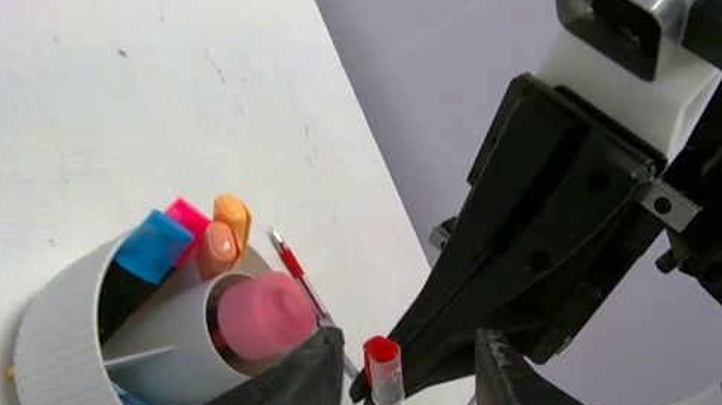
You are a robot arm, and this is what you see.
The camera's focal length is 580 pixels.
Compute the distance along the gripper's forward axis from the finger tips to the pink highlighter near 264,315.
a. 1.7 in
b. 0.8 in
c. 3.5 in
d. 7.0 in
c
how much to nudge the hand left or right for the pink highlighter near 264,315
a. 3.1 in right
b. 3.1 in left
b
